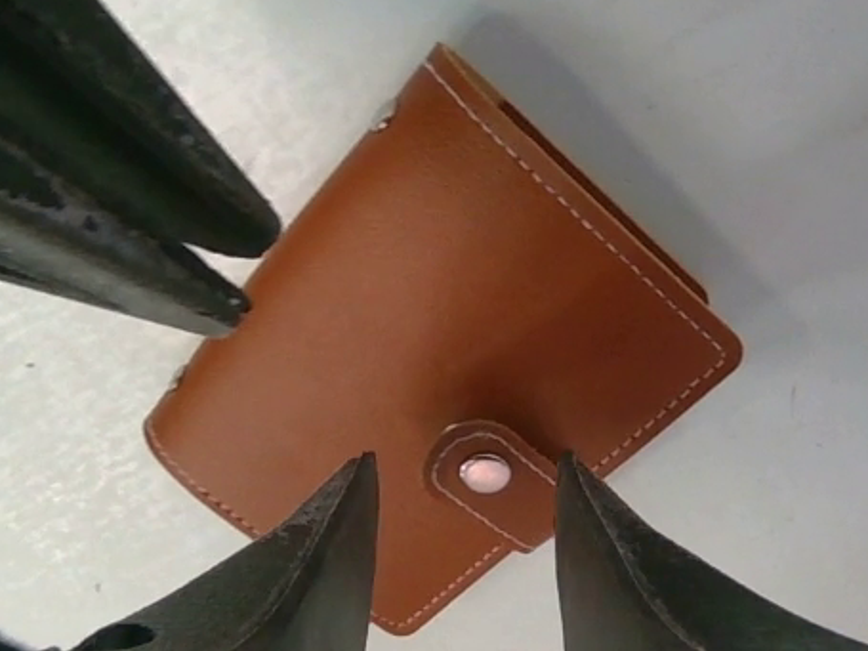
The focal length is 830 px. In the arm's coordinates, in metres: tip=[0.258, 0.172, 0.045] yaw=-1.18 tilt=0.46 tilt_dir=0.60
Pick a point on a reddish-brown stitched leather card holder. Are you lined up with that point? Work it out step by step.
Reddish-brown stitched leather card holder: at (479, 331)
Going straight down, the gripper lands at: (469, 446)
Offset right in the image ~ 0.002 m
Offset up in the image ~ 0.022 m
Image right, in the arm's axes = (cos(yaw), sin(yaw)) = (cos(-1.18), sin(-1.18)) = (0.381, -0.925)
Image up, in the arm's axes = (-sin(yaw), cos(yaw)) = (0.925, 0.381)
Move = offset right * image right + offset up * image up = 0.002 * (0.381, -0.925) + 0.022 * (0.925, 0.381) = (0.021, 0.007) m
Target = tip + move = (0.258, 0.172) + (0.021, 0.007) = (0.279, 0.179) m
Distance to move = sqrt(0.021**2 + 0.007**2) = 0.022 m
Lined up (within 0.02 m)? 0.022 >= 0.02, so no
